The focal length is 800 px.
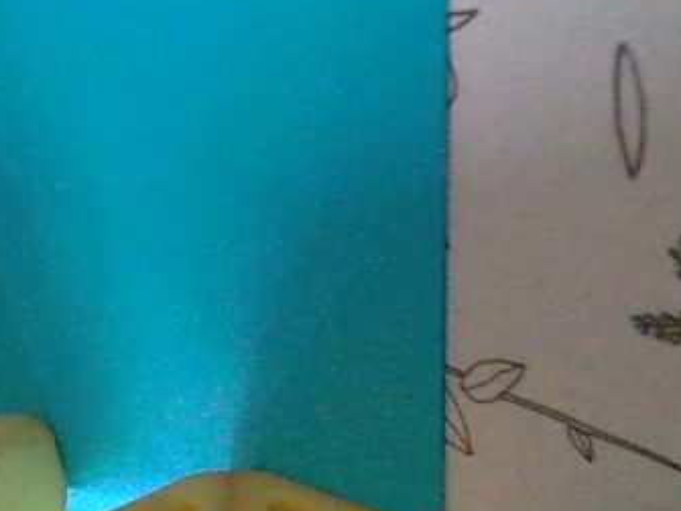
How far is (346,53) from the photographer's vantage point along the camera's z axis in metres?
0.063

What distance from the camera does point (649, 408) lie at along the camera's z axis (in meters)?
0.060

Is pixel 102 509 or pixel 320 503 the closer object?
pixel 320 503

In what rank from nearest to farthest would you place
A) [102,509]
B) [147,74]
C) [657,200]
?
[657,200]
[147,74]
[102,509]

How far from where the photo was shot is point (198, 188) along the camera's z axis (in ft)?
0.253

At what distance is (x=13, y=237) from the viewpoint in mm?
95

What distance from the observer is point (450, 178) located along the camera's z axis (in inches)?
2.49

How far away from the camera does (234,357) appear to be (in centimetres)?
8.3

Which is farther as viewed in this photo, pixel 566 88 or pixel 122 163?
pixel 122 163

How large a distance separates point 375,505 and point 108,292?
0.038m

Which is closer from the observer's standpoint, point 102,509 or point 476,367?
point 476,367

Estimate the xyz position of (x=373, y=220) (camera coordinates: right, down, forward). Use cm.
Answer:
(0.3, -0.3, 6.8)

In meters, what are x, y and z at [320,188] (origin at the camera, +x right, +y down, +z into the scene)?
(-0.002, -0.006, 0.070)

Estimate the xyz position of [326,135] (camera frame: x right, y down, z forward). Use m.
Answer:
(-0.001, -0.010, 0.067)

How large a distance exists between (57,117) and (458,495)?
0.056m

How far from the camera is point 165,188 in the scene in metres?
0.080

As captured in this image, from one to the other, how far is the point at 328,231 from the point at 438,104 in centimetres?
1.6

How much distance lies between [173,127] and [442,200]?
0.028m

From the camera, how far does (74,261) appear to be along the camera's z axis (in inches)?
3.61

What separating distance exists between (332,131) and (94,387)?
52mm

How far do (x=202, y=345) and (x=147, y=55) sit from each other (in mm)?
31

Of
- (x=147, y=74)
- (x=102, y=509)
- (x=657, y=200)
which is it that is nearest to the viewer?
(x=657, y=200)

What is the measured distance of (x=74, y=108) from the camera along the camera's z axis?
8.2 cm
